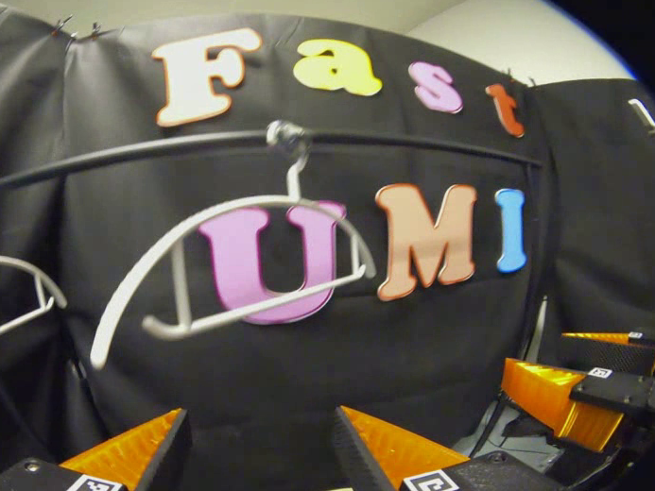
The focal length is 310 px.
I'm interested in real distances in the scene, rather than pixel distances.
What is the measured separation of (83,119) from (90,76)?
0.572 ft

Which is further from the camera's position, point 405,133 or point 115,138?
point 405,133

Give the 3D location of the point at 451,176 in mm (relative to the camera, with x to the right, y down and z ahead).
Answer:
(330, -209, 730)

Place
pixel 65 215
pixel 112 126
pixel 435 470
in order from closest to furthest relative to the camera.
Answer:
pixel 435 470
pixel 65 215
pixel 112 126

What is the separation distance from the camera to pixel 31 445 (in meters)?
0.208

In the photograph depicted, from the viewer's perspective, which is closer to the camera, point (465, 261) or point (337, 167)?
point (337, 167)

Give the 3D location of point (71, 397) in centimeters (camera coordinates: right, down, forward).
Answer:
(-52.2, 35.9, 38.2)

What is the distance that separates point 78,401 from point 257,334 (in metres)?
0.454

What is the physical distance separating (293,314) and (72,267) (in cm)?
49.5

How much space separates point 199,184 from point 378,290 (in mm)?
469

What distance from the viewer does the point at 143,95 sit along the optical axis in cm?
54.1

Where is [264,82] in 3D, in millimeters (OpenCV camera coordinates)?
(-121, -443, 610)

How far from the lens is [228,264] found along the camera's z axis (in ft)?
2.000

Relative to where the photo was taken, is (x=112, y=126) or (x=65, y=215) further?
(x=112, y=126)

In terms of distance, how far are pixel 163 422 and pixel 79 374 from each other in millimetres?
589

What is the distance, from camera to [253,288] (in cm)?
62.3

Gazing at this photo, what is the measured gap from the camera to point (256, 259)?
2.051ft

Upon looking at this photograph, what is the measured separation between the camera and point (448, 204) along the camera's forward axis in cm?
71.0

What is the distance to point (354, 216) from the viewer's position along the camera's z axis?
65.6 centimetres

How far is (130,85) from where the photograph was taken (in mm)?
528

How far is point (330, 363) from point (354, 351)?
0.066 meters

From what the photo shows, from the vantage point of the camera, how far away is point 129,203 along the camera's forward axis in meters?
0.530

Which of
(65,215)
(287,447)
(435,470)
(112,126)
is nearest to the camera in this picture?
(435,470)
